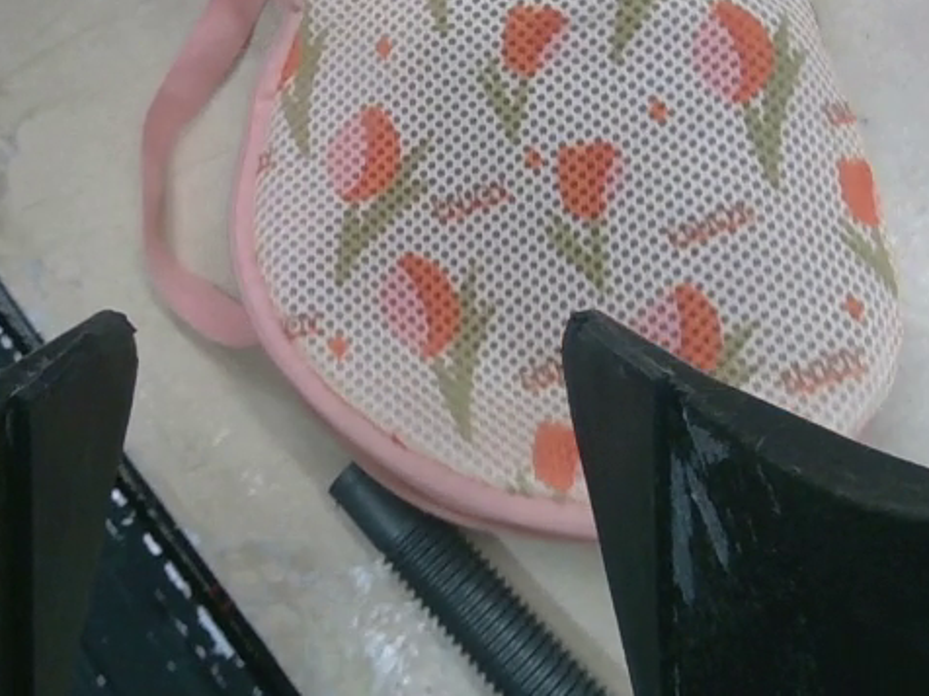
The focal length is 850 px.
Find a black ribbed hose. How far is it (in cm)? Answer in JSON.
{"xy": [522, 657], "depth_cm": 24.0}
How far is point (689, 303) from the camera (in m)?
0.220
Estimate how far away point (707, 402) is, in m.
0.100
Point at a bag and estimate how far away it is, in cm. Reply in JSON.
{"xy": [551, 141], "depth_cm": 24.0}
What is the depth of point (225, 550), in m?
0.286
